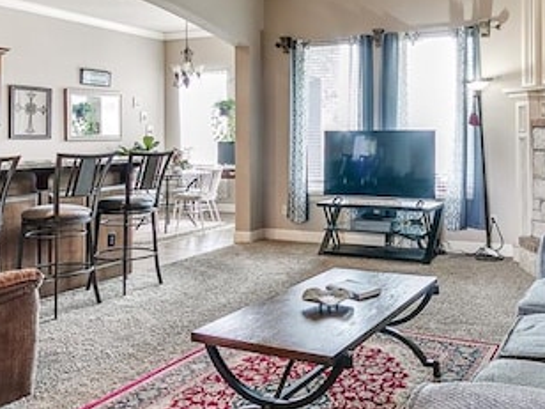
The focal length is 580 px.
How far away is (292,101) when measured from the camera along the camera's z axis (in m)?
6.65

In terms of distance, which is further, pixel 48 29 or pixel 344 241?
pixel 48 29

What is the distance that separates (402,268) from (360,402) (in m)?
2.77

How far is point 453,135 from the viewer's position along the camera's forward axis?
19.0ft

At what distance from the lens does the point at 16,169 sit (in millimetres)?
4439

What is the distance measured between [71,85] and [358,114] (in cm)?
454

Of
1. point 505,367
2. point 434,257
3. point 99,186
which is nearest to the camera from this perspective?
point 505,367

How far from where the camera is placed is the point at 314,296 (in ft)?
8.94

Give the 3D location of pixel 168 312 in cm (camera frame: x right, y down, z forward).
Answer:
(-69, 73, 437)

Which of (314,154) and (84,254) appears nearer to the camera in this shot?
(84,254)

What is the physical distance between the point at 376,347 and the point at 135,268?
10.0 ft

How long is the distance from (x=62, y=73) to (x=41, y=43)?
500 millimetres

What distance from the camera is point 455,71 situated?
5.69 m

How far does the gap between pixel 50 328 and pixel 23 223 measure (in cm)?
88

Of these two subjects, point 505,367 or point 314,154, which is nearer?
point 505,367

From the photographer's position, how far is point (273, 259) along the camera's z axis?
6.01 meters

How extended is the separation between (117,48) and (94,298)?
18.4 ft

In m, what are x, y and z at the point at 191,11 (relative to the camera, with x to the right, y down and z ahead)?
(-0.77, -1.89, 5.69)

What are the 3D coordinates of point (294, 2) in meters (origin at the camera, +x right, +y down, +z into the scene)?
(0.26, -2.37, 6.66)

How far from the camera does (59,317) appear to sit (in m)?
4.33

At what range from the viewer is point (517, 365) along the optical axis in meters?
1.94

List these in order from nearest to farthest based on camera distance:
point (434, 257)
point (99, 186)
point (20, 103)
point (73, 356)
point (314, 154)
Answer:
1. point (73, 356)
2. point (99, 186)
3. point (434, 257)
4. point (314, 154)
5. point (20, 103)

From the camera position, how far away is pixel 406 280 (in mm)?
3072
